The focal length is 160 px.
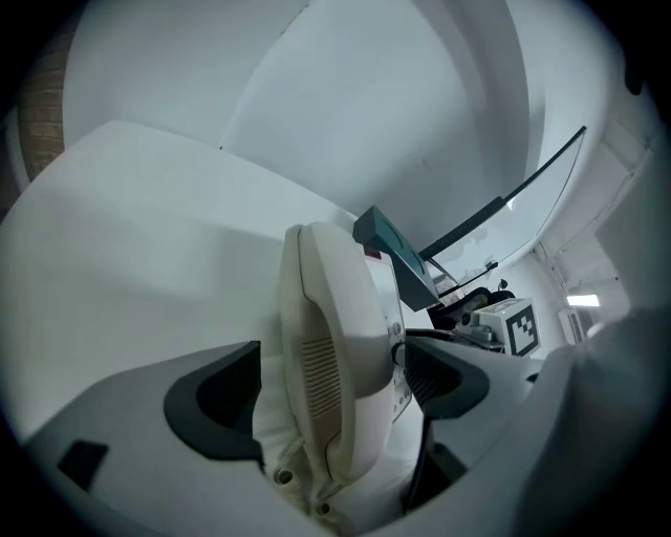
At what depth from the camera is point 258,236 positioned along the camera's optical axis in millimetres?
182

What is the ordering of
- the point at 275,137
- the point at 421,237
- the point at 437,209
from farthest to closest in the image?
the point at 421,237, the point at 437,209, the point at 275,137

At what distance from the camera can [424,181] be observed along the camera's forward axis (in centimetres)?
58.8

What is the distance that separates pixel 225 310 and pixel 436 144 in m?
0.755

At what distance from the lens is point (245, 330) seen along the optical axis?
0.124 m

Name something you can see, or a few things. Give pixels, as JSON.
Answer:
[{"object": "handset", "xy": [337, 357]}]

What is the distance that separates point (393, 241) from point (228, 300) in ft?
0.942

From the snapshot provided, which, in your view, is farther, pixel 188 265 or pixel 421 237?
pixel 421 237

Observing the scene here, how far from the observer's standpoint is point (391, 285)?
187mm

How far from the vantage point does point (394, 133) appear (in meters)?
0.405

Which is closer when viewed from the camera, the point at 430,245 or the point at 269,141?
the point at 269,141

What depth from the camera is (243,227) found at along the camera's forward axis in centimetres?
17.4

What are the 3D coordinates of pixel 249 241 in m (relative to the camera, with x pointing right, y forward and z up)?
(-0.100, 0.170, 0.029)

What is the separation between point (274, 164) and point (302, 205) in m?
0.269

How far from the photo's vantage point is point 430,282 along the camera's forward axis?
1.127 ft

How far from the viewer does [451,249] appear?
0.488 meters

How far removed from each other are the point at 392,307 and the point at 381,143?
20.65 inches

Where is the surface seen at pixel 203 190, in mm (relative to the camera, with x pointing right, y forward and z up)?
(-166, 156, 97)
